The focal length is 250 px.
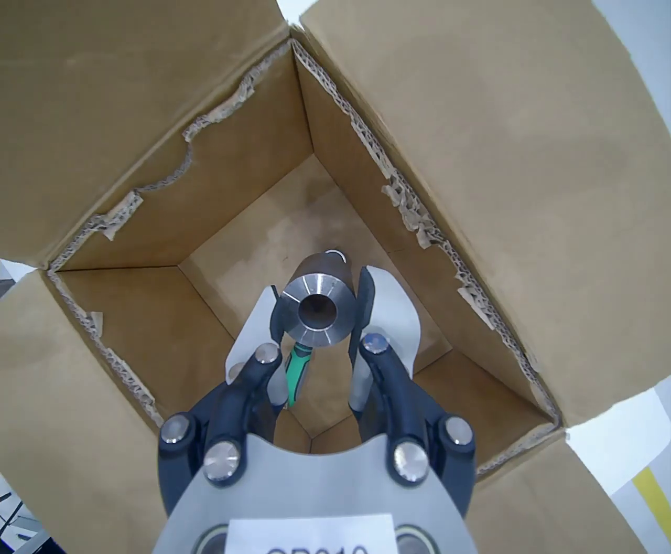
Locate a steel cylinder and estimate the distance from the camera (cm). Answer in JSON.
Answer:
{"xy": [314, 286], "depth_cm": 11.3}

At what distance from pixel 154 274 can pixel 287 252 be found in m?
0.143

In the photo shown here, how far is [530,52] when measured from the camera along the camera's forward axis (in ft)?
0.412

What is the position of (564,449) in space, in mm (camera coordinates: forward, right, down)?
(158, 157, 119)

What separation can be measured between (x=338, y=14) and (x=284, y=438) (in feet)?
1.230

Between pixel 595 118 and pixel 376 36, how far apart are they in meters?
0.130

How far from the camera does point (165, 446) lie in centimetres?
6.4

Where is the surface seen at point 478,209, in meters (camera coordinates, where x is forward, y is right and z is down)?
(0.145, 0.085, -0.036)

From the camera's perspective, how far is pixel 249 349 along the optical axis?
93mm

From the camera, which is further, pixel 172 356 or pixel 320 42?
pixel 172 356

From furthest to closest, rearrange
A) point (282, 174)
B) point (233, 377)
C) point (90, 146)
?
point (282, 174) > point (90, 146) > point (233, 377)

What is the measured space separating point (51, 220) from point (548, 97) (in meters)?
0.299

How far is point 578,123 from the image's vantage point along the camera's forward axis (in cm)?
12.8

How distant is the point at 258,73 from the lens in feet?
0.496

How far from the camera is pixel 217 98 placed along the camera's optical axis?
150 mm

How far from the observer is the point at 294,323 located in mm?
115

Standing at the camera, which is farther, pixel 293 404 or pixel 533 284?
pixel 293 404

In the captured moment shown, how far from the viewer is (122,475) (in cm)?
17.1
